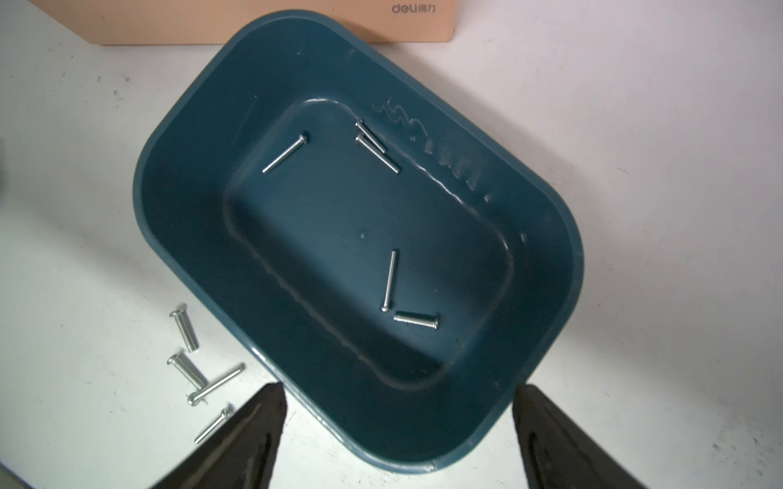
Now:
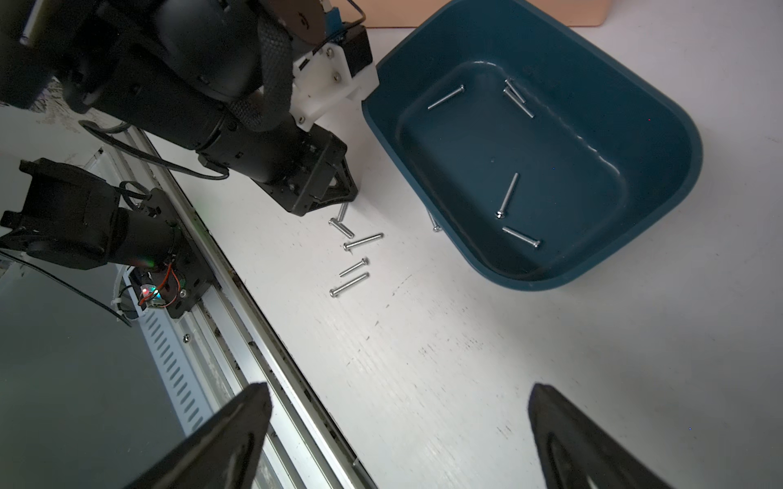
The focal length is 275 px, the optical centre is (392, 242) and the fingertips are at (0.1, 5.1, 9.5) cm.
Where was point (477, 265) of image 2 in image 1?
[363, 453]
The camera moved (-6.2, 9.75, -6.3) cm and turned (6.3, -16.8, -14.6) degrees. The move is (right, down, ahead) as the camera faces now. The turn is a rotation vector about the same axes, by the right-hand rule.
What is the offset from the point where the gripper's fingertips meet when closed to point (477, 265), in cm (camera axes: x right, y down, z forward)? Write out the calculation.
Same point in image 1: (363, 453)
Lens distortion: small
With the camera's turn undone = (363, 453) rotated by (-6.3, 16.8, 14.6) degrees = (384, 496)
Parallax in y = 496 − 265 = 231 px
Pixels from centre = 496 − 242 = 254 px
Depth = (focal length × move down − pixels from centre × move ahead) / parallax = (275 × 9.75 − 254 × (-6.3)) / 231 = (2681.25 − (-1600.2)) / 231 = 4281.45 / 231 = 18.5 cm
Right of the camera ≈ 5.8 cm
Down from the camera ≈ 1.4 cm
Offset = (right, down, depth) − fingertips = (5.8, 1.4, 18.5) − (0.1, 5.1, 9.5) = (5.7, -3.7, 9.0) cm
If I closed now, would that point be between the fingertips? no
